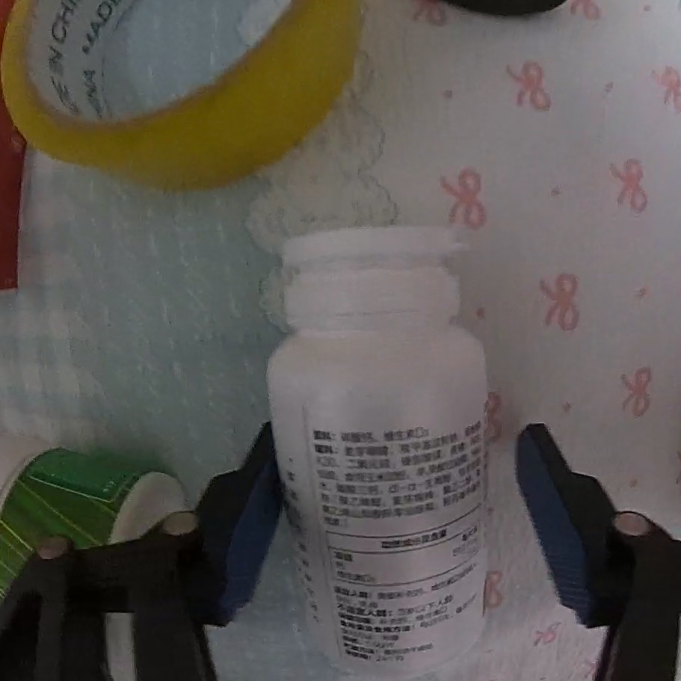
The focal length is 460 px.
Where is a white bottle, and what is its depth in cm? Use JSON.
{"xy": [377, 389], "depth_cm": 9.1}
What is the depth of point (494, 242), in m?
0.140
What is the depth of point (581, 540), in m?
0.075
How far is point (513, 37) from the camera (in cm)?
13.5
